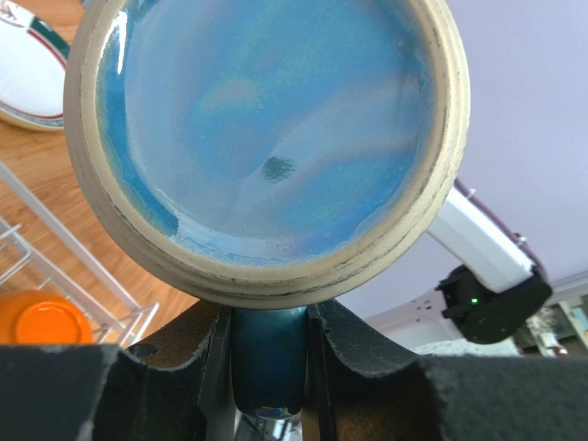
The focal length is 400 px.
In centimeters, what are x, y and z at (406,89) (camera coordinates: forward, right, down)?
(8.9, 2.5, -2.9)

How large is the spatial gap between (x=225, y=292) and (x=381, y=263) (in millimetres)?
34

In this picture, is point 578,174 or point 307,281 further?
point 578,174

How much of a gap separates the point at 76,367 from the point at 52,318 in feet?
1.160

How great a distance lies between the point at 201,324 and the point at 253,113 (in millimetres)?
49

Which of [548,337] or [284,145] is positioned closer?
[284,145]

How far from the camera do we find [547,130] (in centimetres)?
72.6

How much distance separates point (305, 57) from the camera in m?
0.090

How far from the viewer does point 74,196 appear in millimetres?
519

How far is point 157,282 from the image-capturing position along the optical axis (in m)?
0.583

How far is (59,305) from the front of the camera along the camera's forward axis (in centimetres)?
33.3

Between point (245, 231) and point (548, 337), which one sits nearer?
point (245, 231)

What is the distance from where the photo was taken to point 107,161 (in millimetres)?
88

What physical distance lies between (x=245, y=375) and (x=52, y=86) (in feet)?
1.959

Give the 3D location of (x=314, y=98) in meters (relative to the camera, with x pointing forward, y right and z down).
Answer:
(0.091, 0.005, -0.028)

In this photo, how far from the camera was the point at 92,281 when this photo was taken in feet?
1.600

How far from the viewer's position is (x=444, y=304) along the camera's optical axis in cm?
53.8
